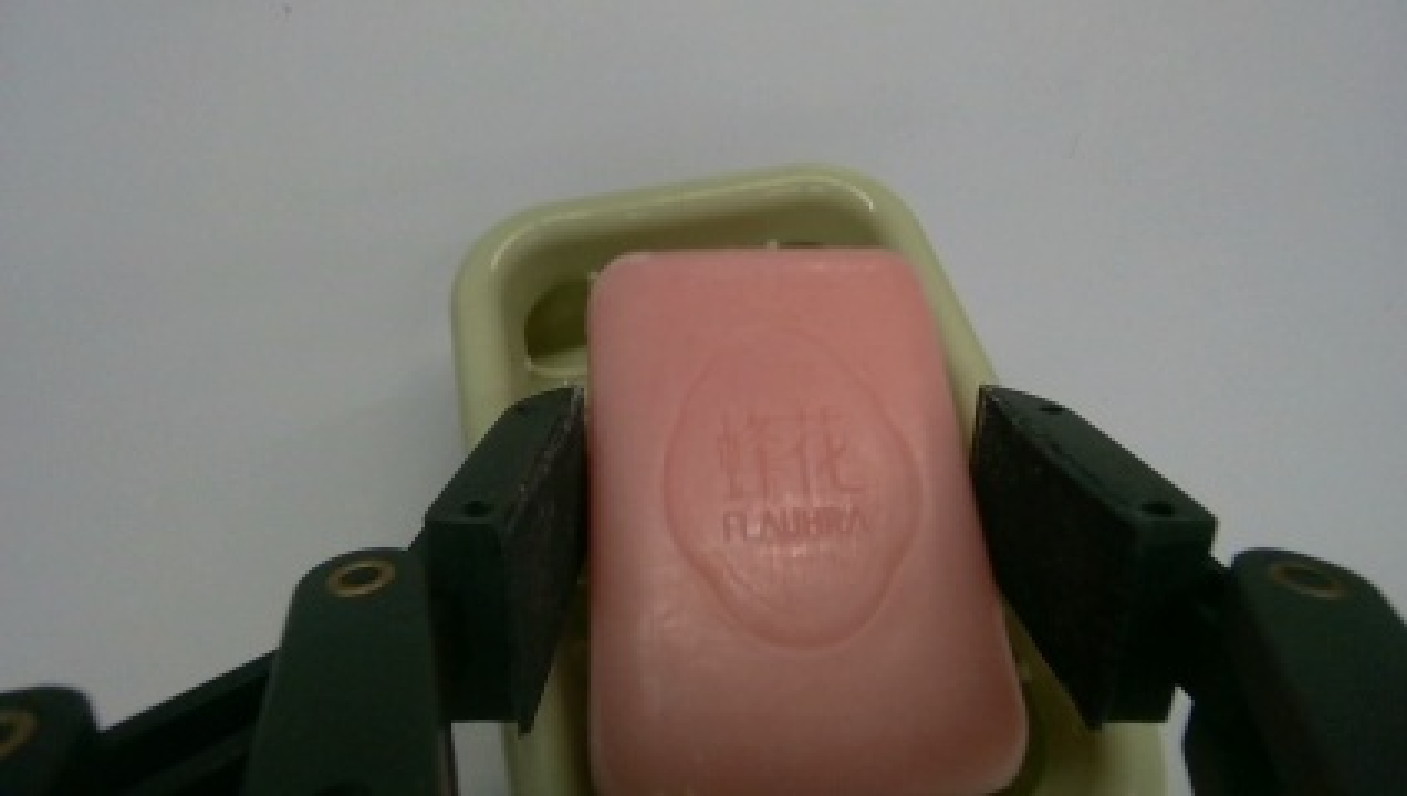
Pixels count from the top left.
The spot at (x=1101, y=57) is 0.0 cm above the table.
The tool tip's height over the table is 3.0 cm.
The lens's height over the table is 13.5 cm.
